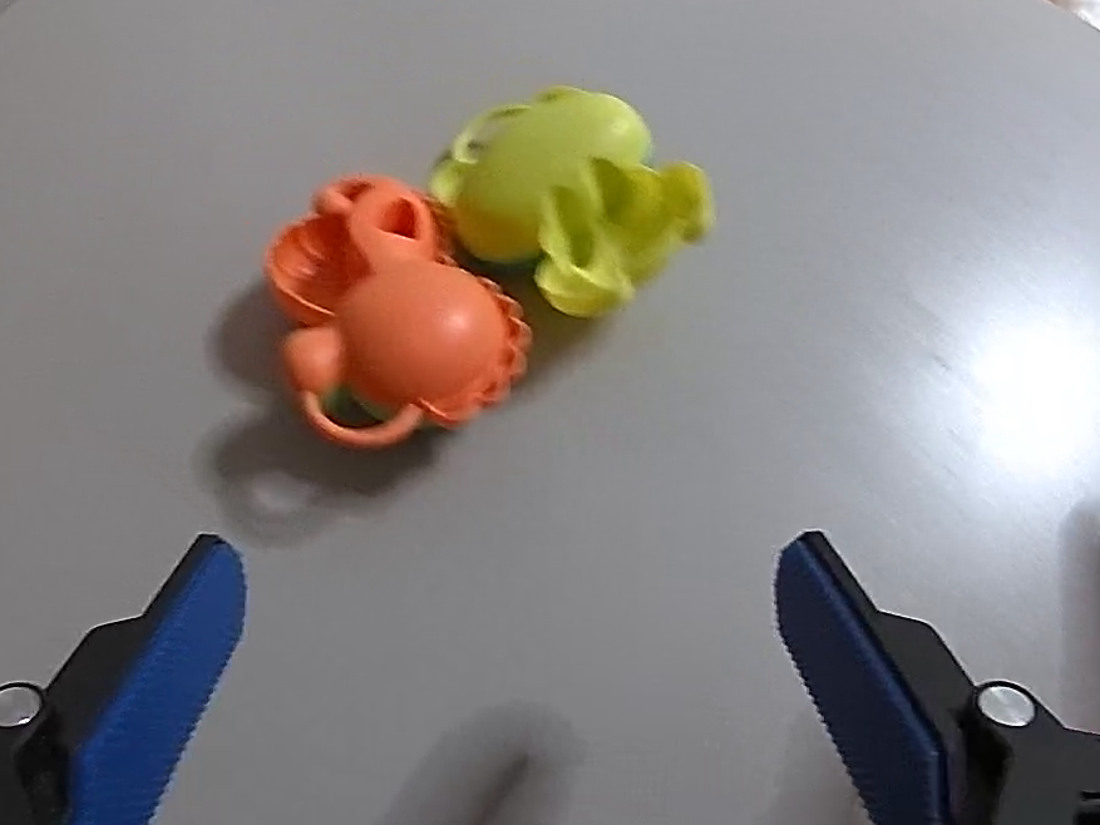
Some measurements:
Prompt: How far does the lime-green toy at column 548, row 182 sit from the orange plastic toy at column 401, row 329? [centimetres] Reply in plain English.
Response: The vector from the orange plastic toy at column 401, row 329 to the lime-green toy at column 548, row 182 has a length of 5.1 cm.

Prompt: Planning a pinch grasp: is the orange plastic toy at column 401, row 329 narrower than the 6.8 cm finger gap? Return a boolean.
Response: True

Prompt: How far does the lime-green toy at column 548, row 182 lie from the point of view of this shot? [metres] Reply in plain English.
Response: In this image, the depth of the lime-green toy at column 548, row 182 is roughly 0.179 m.

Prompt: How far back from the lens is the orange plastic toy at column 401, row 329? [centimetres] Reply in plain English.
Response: The orange plastic toy at column 401, row 329 lies at roughly 15.8 cm from the camera.

